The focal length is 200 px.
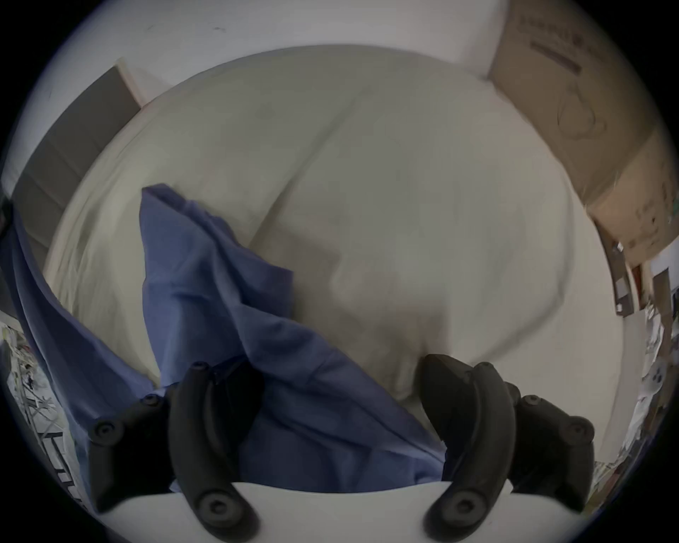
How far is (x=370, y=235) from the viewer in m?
0.09

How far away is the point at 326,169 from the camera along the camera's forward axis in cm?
10.3

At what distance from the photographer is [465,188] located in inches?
4.01

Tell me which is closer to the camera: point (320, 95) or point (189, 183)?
point (189, 183)

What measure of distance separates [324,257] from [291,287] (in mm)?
20

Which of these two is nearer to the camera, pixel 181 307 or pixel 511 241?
pixel 181 307

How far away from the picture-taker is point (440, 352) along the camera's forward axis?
77 millimetres

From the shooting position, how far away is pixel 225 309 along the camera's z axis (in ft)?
0.23

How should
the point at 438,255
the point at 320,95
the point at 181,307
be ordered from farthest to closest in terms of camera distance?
the point at 320,95 > the point at 438,255 > the point at 181,307

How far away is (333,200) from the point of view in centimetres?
9.7

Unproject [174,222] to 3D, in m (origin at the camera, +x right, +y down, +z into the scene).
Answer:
(-0.082, -0.024, 0.076)

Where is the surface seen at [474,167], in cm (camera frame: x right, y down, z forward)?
(9.5, -7.4, 10.8)

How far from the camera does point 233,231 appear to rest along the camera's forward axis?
9.3cm

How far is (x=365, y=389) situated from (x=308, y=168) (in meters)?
0.11

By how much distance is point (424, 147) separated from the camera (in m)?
0.11

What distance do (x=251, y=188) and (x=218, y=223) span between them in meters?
0.03

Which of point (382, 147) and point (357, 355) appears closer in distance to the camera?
point (357, 355)

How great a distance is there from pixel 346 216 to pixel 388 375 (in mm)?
74

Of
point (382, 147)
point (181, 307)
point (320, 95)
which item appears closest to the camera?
point (181, 307)

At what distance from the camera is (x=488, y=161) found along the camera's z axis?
0.367 ft

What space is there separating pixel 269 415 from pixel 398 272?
8.1 cm

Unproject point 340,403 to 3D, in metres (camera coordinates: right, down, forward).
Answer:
(0.000, 0.052, 0.068)

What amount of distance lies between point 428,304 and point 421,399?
4.4cm
